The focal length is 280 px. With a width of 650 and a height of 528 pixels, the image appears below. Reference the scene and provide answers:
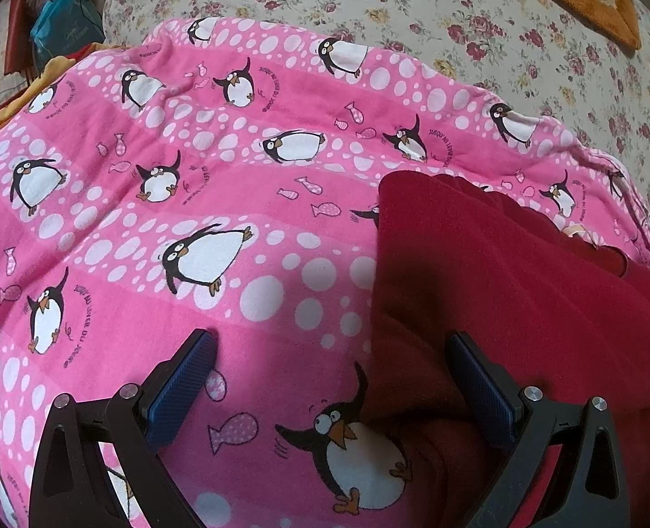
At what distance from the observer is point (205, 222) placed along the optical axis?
0.528ft

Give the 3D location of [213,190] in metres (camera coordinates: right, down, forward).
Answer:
(-0.083, -0.054, 0.190)

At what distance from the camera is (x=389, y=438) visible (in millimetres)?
89

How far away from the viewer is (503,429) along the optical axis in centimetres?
5.8

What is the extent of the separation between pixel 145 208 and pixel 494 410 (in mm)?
234

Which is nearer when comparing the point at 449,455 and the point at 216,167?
the point at 449,455

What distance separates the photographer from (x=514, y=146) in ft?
0.70

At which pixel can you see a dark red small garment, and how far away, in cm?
(515, 298), 11.1 cm

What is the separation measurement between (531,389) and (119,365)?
16.0 centimetres

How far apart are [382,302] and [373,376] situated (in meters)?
0.03

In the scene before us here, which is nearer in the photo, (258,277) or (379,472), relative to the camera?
(379,472)

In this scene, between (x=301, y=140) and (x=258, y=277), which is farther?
(x=301, y=140)

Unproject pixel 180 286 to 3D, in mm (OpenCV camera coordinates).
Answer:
(-72, 12, 124)

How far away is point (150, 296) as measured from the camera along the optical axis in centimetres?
12.0

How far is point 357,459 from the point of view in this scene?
0.08 m

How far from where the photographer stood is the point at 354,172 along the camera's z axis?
0.22m

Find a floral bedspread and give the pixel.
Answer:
[492, 24]

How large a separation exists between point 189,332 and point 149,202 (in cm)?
12.9

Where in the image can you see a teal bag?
(63, 18)

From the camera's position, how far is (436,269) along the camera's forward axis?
0.392 ft

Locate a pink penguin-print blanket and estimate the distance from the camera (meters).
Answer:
(197,181), 0.200 meters
